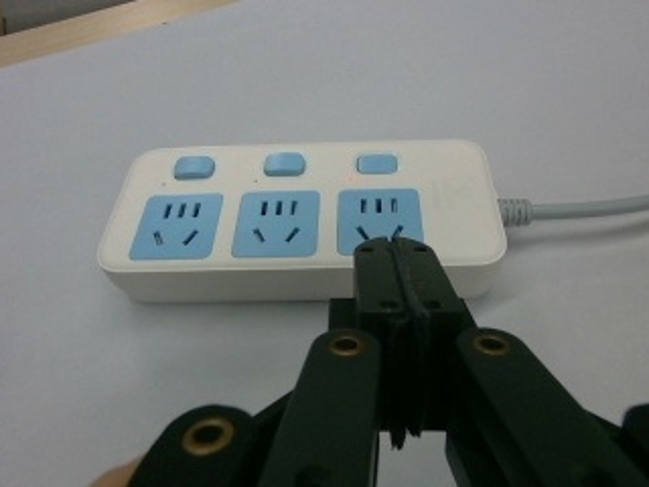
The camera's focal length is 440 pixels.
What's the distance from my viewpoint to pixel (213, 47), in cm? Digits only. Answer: 32.3
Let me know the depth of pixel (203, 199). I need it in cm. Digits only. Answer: 19.5
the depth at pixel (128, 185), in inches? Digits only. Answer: 8.1
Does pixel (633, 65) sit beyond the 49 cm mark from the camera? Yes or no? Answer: No.
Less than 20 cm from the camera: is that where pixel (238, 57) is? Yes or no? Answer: No.
